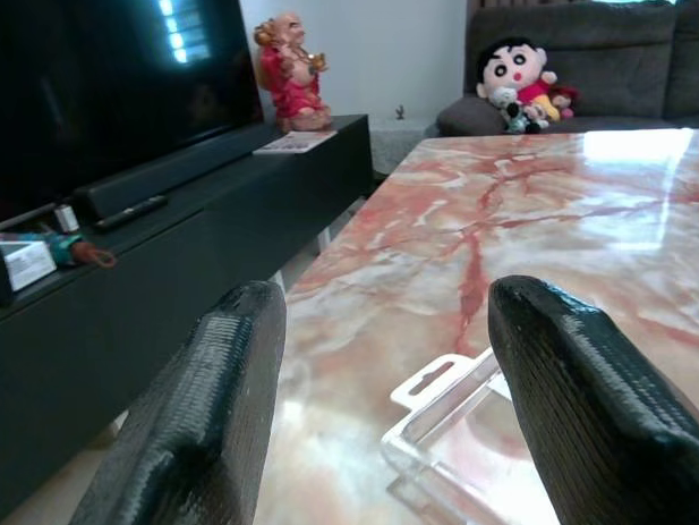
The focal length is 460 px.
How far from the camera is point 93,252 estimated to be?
32.63 inches

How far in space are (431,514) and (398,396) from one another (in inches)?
2.59

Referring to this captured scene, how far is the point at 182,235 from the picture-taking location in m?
0.999

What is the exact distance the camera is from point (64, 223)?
965 mm

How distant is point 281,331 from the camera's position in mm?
100

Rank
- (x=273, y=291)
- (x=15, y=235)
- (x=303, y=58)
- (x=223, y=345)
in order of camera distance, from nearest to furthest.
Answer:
1. (x=223, y=345)
2. (x=273, y=291)
3. (x=15, y=235)
4. (x=303, y=58)

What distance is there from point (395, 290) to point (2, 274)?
0.696 meters

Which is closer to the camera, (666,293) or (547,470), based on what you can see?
(547,470)

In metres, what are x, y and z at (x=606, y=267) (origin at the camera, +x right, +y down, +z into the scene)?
(0.195, 0.003, 0.345)

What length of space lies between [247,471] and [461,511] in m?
0.158

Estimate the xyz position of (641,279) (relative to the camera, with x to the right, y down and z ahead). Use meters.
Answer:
(0.208, 0.012, 0.324)

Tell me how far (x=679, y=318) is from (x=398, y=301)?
0.586ft

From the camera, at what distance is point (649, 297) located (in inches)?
11.97

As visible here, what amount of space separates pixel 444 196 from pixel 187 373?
1.599 feet

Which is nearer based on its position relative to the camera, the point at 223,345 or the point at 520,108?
the point at 223,345

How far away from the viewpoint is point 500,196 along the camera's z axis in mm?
501

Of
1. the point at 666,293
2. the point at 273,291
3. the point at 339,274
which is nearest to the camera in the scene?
the point at 273,291

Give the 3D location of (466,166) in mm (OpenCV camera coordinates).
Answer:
(157, -130, 615)

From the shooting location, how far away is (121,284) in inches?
34.78

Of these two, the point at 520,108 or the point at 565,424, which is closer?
the point at 565,424

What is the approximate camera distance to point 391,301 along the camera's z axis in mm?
342

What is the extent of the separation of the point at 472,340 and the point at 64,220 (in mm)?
965

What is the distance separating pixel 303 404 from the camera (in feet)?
0.853
